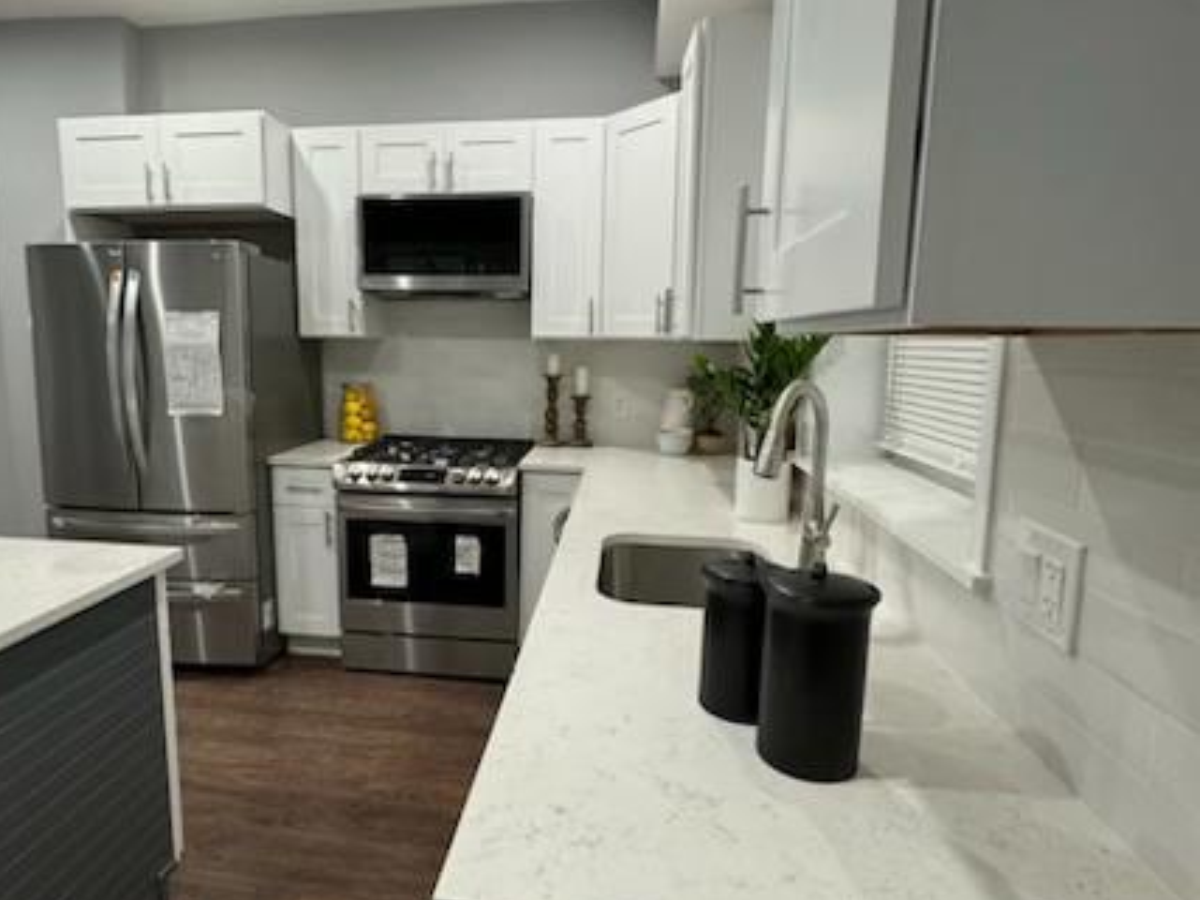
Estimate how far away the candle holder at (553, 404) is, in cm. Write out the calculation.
Edges: (552, 372), (551, 445)
Physical size ~ 33.4 cm
Size in the image = sqrt((552 - 551)**2 + (445 - 372)**2) = 73 px
Focal length ~ 740 px
Distance = focal length * physical size / size in the image = 740 * 33.4 / 73 = 338.6 cm
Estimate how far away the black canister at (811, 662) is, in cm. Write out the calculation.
Edges: (826, 568), (798, 780)
Physical size ~ 25.0 cm
Size in the image = sqrt((826 - 798)**2 + (780 - 568)**2) = 214 px
Distance = focal length * physical size / size in the image = 740 * 25.0 / 214 = 86.4 cm
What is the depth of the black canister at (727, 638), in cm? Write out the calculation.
Edges: (736, 552), (727, 723)
Physical size ~ 23.5 cm
Size in the image = sqrt((736 - 727)**2 + (723 - 552)**2) = 171 px
Distance = focal length * physical size / size in the image = 740 * 23.5 / 171 = 101.7 cm
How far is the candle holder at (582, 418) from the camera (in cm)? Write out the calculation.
Edges: (581, 394), (582, 448)
Physical size ~ 24.3 cm
Size in the image = sqrt((582 - 581)**2 + (448 - 394)**2) = 54 px
Distance = focal length * physical size / size in the image = 740 * 24.3 / 54 = 333.0 cm
